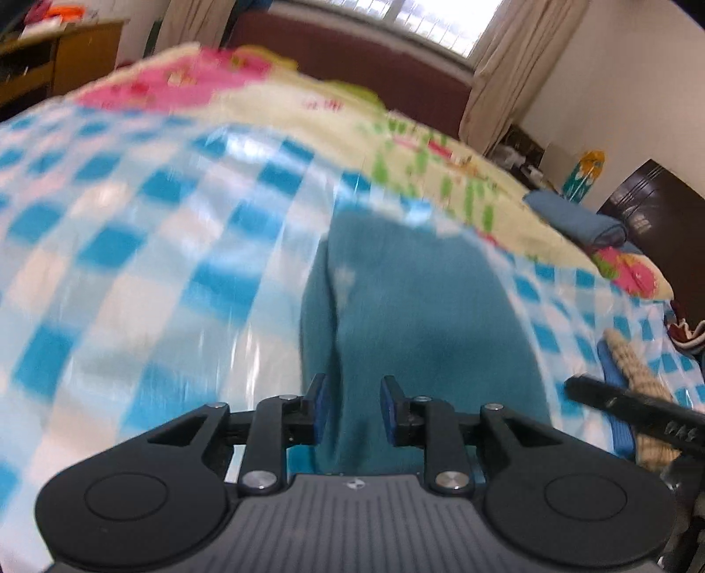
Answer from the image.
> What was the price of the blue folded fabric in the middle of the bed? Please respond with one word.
Unknown
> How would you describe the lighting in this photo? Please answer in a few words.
Bright, with daylight from a window.
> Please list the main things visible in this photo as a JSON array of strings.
["bed", "blue folded fabric", "blue and white checkered covering", "floral bedding", "window", "curtains", "wooden furniture", "black gripper"]
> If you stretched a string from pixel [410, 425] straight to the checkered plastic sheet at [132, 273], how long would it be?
0.23 m
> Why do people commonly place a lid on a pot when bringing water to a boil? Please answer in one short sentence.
A lid traps heat, so the water boils sooner.
